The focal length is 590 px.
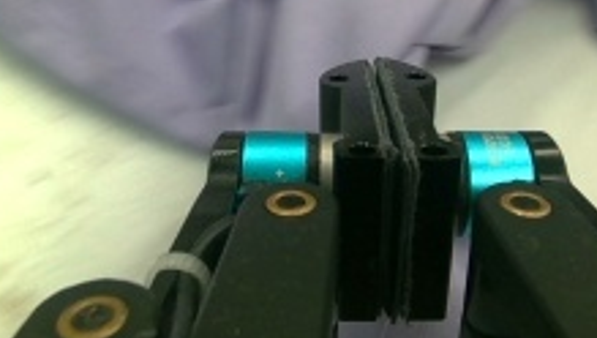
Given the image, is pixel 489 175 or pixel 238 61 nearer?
pixel 489 175

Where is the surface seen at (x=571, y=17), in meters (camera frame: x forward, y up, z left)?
(0.224, 0.060, -0.108)

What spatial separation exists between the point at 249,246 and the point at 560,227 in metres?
0.037

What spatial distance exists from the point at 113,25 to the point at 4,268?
7.5 centimetres

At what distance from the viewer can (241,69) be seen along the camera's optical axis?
0.175 metres

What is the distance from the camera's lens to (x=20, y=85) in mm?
160

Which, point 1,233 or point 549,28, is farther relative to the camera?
point 549,28

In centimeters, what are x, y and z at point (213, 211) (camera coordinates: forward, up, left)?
(8.5, -0.6, 1.2)

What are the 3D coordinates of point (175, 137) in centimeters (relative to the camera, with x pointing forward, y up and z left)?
(16.1, 0.9, 3.3)

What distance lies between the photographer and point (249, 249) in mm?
68

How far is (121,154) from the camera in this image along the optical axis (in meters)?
0.156

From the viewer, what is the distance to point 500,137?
0.299 ft

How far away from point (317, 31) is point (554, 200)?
116mm

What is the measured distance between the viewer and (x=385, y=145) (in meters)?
0.086

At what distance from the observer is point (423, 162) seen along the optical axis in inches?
3.22

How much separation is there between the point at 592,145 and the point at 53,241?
0.538 ft

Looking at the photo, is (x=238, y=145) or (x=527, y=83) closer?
(x=238, y=145)

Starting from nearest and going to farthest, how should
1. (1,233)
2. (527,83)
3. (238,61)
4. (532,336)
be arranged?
(532,336) < (1,233) < (238,61) < (527,83)

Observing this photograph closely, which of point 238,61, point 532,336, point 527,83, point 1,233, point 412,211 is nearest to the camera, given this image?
point 532,336

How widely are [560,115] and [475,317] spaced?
0.449 feet

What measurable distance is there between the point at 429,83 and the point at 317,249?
0.052 metres

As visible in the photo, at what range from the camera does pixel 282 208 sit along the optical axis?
2.99 inches

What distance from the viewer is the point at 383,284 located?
0.091m
